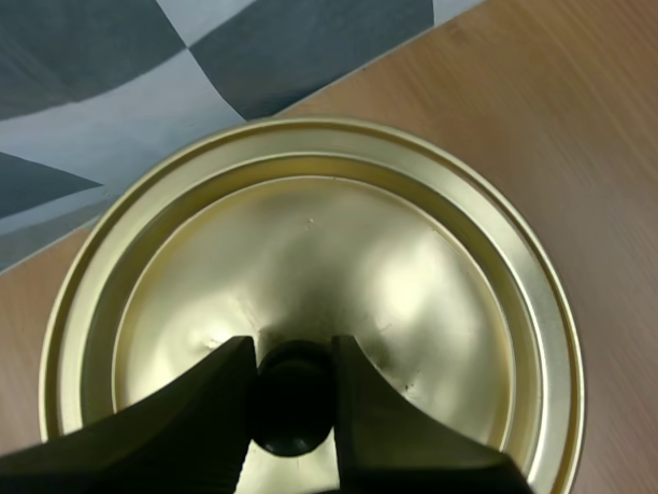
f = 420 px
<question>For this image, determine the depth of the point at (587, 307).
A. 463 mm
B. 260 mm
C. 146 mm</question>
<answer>B</answer>
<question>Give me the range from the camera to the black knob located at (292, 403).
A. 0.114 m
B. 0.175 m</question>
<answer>A</answer>
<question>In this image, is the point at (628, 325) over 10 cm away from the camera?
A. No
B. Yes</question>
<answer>B</answer>
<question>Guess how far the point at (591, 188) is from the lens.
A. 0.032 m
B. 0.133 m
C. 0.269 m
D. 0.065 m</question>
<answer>C</answer>
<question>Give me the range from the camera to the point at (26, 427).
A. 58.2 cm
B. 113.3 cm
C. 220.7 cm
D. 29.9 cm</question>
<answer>D</answer>
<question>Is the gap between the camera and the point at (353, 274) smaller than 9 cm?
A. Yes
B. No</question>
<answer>B</answer>
